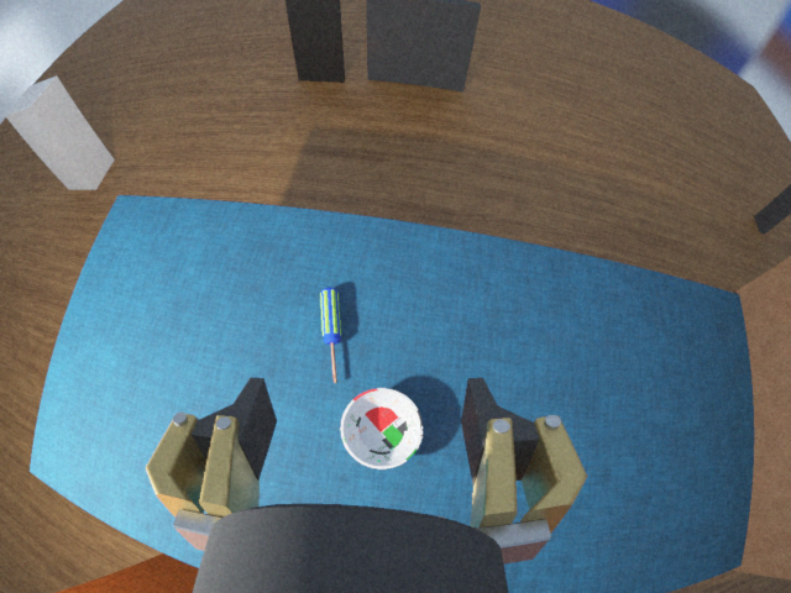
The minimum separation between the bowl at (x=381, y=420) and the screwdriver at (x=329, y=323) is 0.036 m.
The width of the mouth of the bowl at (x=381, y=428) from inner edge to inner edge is 0.083 m.
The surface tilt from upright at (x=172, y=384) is 90 deg.
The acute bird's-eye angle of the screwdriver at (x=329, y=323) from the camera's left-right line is 83 deg.
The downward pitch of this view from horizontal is 68 deg.
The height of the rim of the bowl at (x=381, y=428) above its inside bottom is 0.029 m.
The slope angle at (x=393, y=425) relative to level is 0 deg.
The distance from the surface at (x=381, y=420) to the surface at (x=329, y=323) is 0.130 m.
